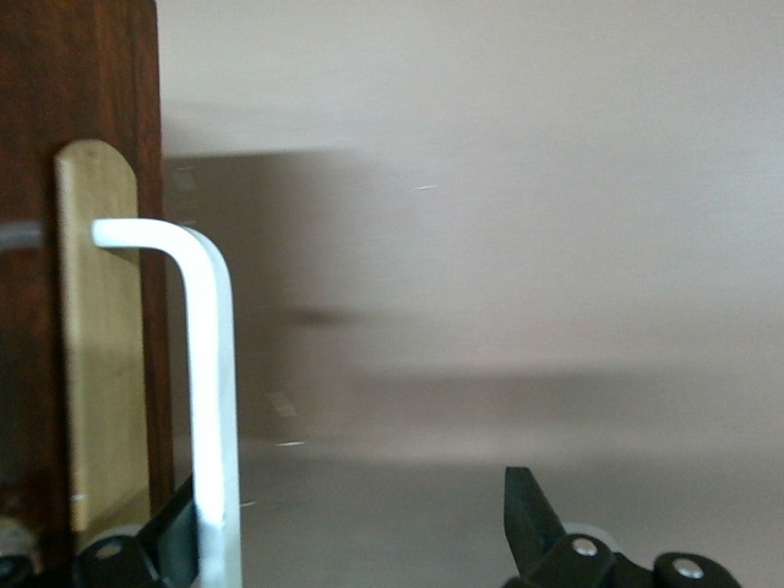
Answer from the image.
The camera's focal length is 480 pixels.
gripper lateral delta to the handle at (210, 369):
0.037 m to the left
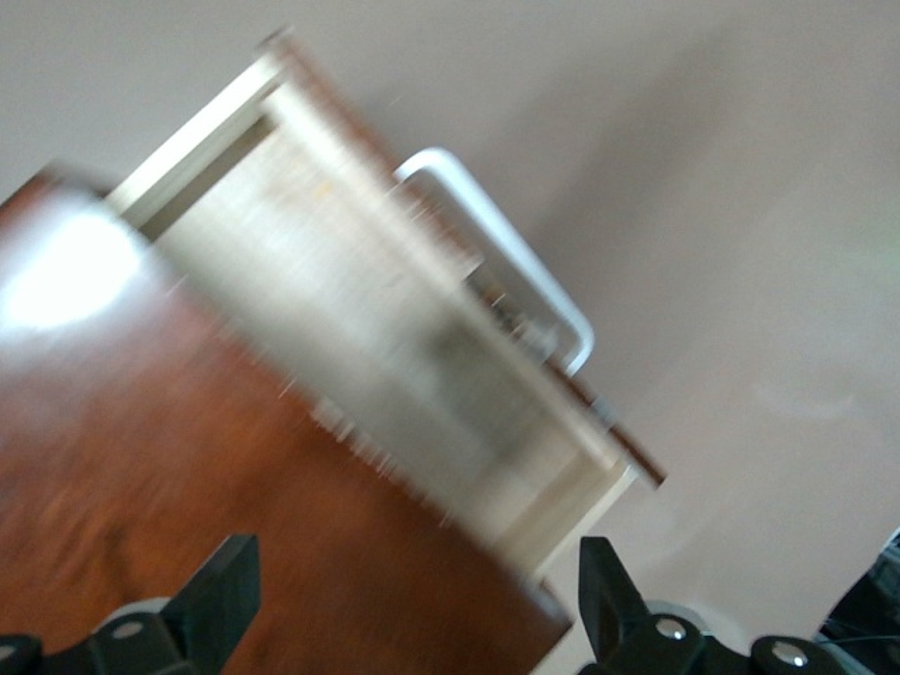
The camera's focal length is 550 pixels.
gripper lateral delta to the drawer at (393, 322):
0.029 m to the left
